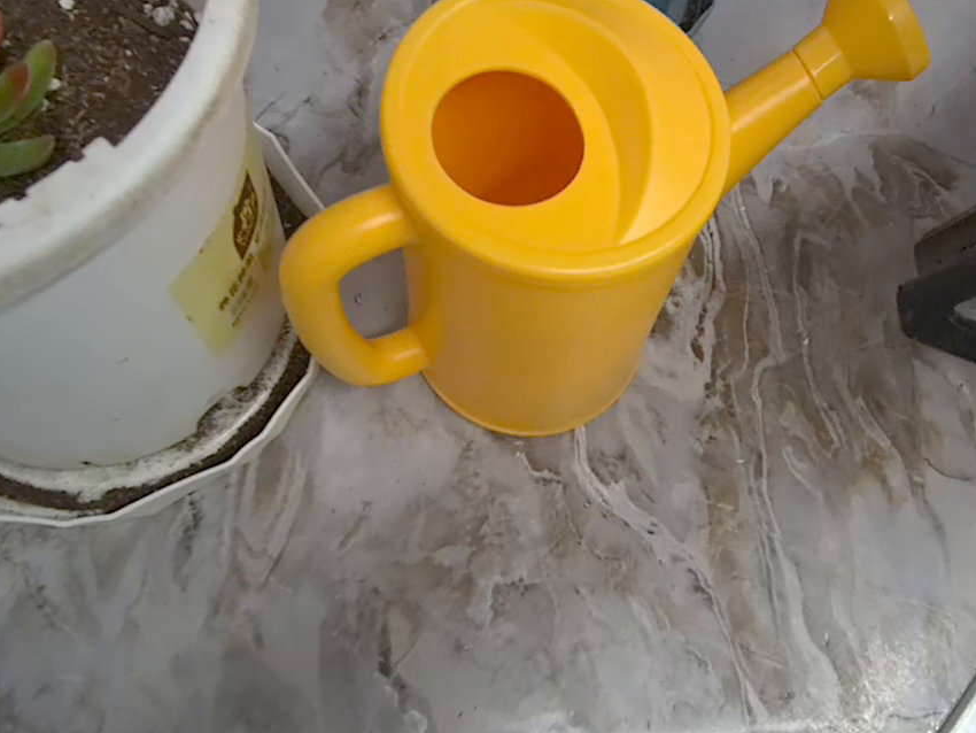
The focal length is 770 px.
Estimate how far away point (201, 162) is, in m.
0.183
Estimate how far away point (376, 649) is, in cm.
26.4
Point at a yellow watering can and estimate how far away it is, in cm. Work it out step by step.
Position in the image: (567, 139)
Opposite edges: (434, 6), (690, 245)
Size in pixels = sqrt((690 - 434)^2 + (245 - 6)^2) = 350 px
Physical size: about 9.1 cm
Distance = focal length * physical size / size in pixels = 770 * 9.1 / 350 = 20.0 cm
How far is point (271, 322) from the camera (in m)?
0.272
